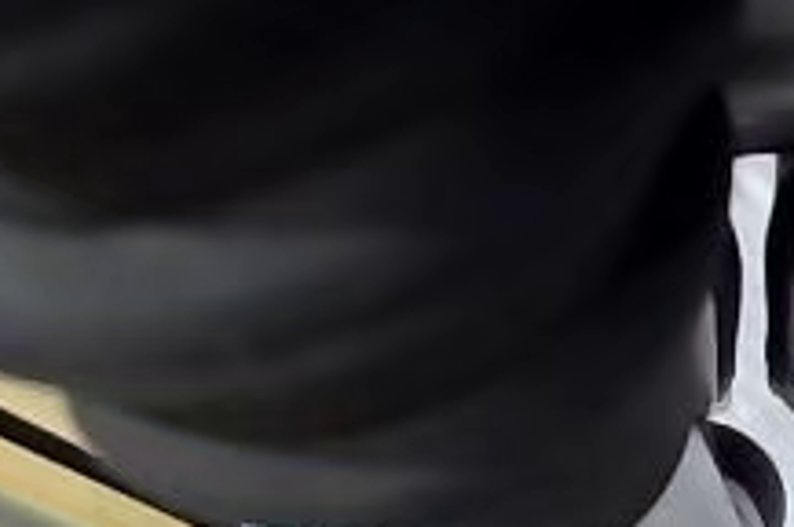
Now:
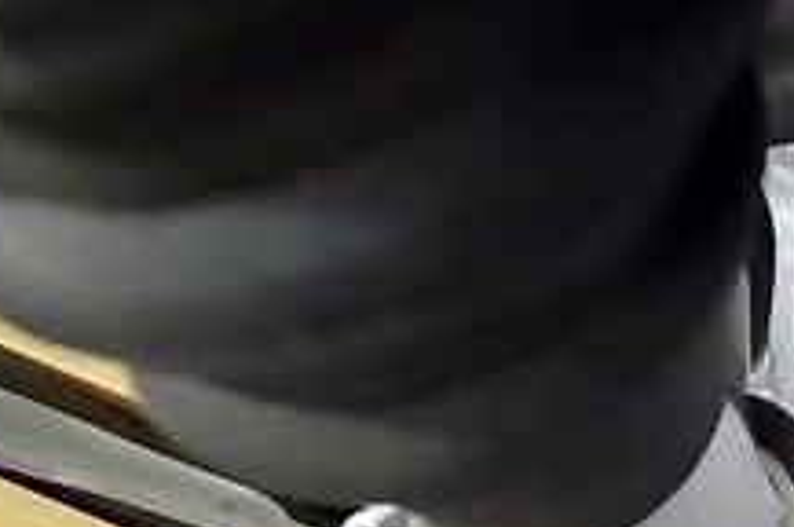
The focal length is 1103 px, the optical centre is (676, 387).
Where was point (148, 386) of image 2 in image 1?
on the gripper
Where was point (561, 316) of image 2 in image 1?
on the gripper
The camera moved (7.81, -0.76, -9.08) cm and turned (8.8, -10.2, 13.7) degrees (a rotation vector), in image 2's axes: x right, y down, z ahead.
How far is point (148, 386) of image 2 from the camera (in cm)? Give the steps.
Match in image 1: it moves with the camera, so can't triangulate
Estimated depth ≈ 6.6 cm
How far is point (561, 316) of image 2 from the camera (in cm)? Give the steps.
Match in image 1: it moves with the camera, so can't triangulate
Estimated depth ≈ 6.3 cm
